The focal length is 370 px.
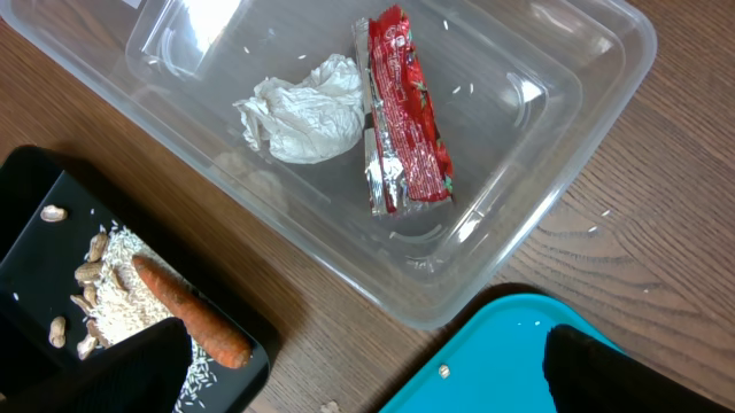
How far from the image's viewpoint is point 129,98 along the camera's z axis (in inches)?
12.29

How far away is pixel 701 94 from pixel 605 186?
89 millimetres

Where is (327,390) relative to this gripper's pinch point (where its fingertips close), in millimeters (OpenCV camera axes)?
(-33, 119, 215)

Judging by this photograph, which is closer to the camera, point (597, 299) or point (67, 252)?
point (597, 299)

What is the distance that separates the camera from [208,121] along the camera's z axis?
0.309 meters

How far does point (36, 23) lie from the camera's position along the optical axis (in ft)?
1.052

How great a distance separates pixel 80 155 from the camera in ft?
1.080

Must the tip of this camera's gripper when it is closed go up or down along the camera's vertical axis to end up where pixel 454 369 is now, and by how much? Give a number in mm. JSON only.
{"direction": "down", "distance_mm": 94}

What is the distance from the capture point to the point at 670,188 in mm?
268

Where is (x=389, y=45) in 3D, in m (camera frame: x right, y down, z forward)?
(0.014, -0.104, 0.237)

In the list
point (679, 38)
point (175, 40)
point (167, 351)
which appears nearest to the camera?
point (167, 351)

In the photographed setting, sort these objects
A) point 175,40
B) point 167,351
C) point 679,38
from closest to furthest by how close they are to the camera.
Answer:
point 167,351, point 679,38, point 175,40

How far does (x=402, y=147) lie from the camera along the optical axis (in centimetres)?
23.9

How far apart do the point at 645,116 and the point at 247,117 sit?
28.3 centimetres

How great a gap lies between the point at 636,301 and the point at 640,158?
10.6 cm

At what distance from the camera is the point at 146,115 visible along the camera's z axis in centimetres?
31.0

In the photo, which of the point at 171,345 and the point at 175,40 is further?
the point at 175,40

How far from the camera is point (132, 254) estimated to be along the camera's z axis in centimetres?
31.5

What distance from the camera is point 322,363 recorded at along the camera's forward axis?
310 millimetres

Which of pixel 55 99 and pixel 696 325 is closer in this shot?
pixel 696 325

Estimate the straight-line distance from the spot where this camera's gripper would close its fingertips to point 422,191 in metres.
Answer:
0.160

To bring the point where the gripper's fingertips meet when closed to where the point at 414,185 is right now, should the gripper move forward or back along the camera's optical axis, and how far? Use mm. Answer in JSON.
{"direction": "forward", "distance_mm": 149}

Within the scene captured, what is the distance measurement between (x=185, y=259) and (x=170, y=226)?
3.2cm

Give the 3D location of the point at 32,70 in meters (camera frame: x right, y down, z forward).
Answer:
(-0.299, -0.123, 0.330)

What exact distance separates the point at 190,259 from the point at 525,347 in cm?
28.4

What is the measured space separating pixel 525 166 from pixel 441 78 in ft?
0.301

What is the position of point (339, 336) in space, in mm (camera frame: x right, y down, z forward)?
(-24, 106, 306)
